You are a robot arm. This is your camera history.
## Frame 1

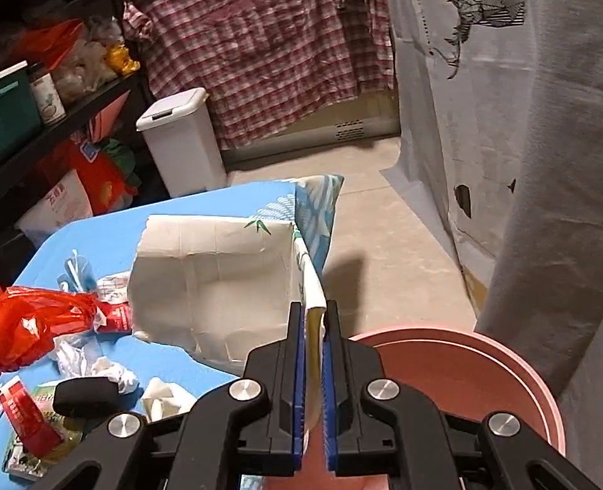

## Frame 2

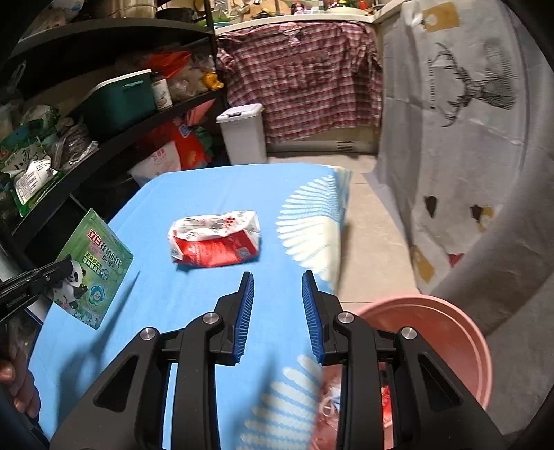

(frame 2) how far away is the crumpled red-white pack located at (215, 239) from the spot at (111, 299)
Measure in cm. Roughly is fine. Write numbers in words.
Seventeen centimetres.

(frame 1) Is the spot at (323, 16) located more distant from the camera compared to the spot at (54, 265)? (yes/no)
Yes.

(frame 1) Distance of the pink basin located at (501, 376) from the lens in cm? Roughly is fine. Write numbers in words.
Thirty-one centimetres.

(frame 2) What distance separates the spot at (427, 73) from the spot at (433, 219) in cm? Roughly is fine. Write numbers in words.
Thirty-five centimetres.

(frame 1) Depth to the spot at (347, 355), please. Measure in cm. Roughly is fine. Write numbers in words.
Ten centimetres.

